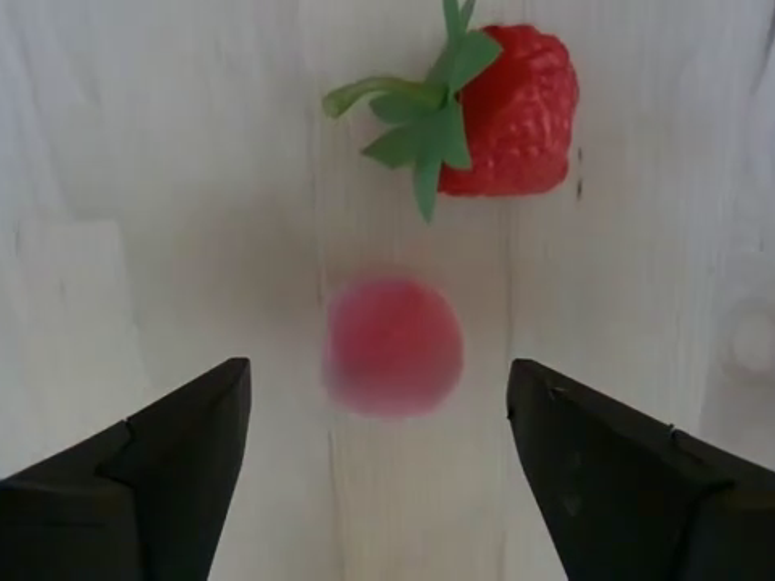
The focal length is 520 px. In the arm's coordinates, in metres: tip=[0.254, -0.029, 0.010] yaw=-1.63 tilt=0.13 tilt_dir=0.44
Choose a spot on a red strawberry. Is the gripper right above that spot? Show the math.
Red strawberry: pixel (519, 99)
Where the gripper would land: (378, 353)
Gap right in the image: about 0.022 m
Gap up in the image: about 0.056 m
Image right, in the arm's axes = (cos(yaw), sin(yaw)) = (cos(-1.63), sin(-1.63)) = (-0.059, -0.998)
Image up, in the arm's axes = (-sin(yaw), cos(yaw)) = (0.998, -0.059)
Move = gap right * image right + gap up * image up = 0.022 * (-0.059, -0.998) + 0.056 * (0.998, -0.059) = (0.055, -0.025) m
Target = tip + move = (0.254, -0.029) + (0.055, -0.025) = (0.309, -0.054) m
Length of the move = sqrt(0.055^2 + (-0.025)^2) = 0.060 m
Lined up (within 0.02 m)? 0.060 >= 0.02, so no
